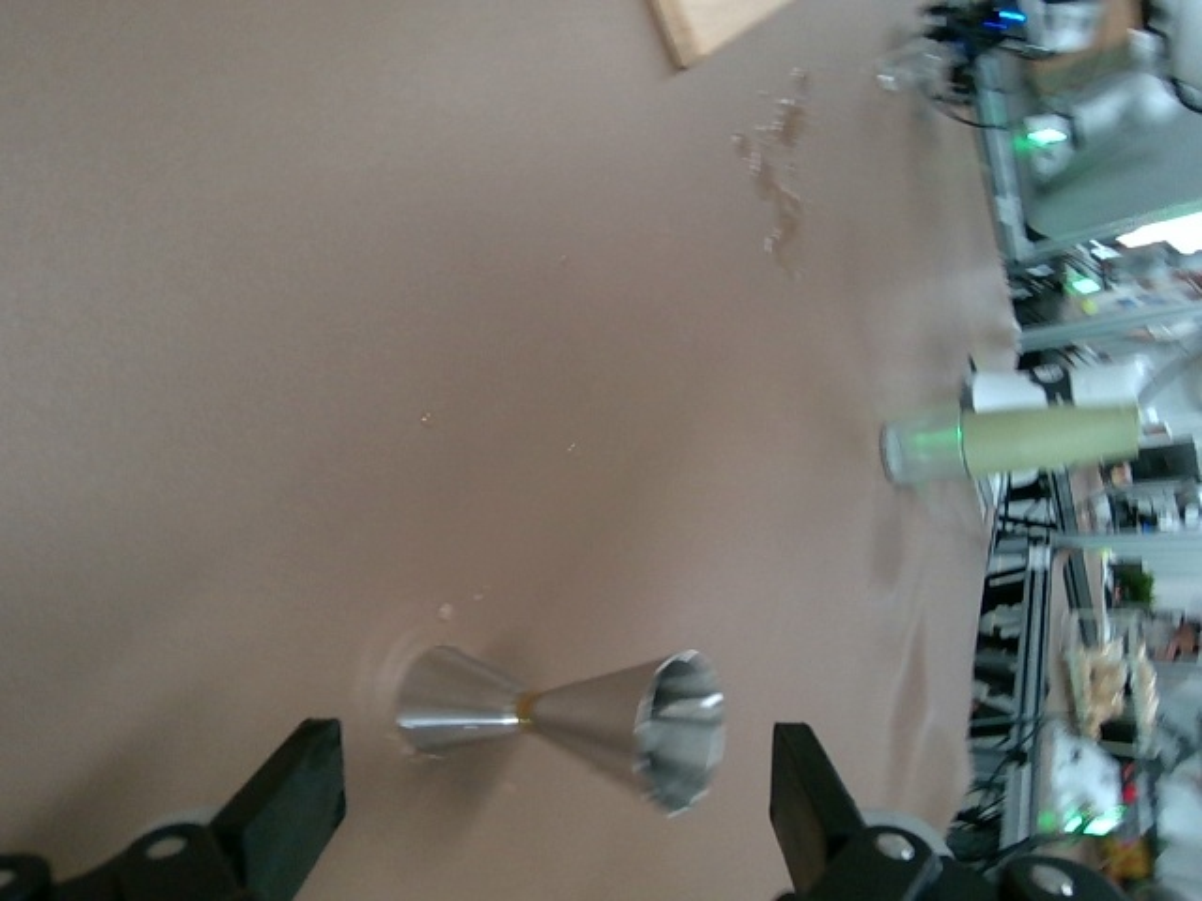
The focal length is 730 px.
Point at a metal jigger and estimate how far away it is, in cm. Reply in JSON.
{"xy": [564, 723], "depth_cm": 26.3}
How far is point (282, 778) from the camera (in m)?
0.123
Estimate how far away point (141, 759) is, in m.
0.208
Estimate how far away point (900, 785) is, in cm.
73.7
